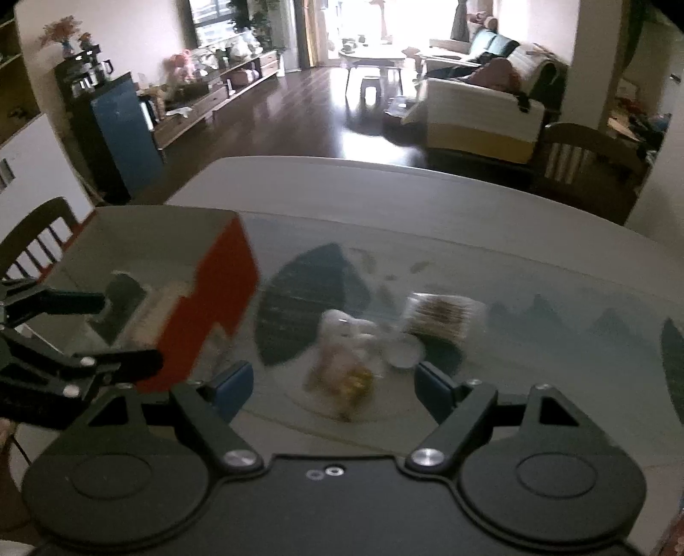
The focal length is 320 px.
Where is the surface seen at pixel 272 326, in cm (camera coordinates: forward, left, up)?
(35.7, 7.2, -3.7)

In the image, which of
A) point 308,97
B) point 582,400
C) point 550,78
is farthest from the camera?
point 308,97

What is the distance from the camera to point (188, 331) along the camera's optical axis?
266mm

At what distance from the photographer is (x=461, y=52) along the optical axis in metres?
3.097

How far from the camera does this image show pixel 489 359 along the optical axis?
0.313 meters

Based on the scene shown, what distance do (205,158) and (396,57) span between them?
2.055 meters

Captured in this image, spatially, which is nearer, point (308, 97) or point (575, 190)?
point (575, 190)

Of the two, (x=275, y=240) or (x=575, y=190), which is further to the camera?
(x=575, y=190)

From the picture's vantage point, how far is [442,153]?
174.2cm

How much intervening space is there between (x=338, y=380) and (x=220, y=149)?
2.541 m

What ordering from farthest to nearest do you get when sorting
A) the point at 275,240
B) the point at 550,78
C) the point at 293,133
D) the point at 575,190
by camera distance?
the point at 293,133 > the point at 575,190 > the point at 550,78 > the point at 275,240

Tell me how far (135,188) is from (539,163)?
2762 mm

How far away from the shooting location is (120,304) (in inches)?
13.09

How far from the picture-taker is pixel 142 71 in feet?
6.174

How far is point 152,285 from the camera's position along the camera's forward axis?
1.322ft

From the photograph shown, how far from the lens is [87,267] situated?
376 millimetres

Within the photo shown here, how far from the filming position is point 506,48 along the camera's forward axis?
5.647 feet

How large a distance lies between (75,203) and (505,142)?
264.2 cm

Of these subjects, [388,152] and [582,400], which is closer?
[582,400]

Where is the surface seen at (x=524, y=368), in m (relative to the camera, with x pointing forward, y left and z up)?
(0.301, -0.209, -0.082)

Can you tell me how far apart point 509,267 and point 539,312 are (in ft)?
0.255

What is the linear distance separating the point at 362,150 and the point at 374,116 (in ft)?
2.313

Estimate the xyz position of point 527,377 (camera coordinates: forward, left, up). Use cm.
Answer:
(29.3, -20.9, -9.0)
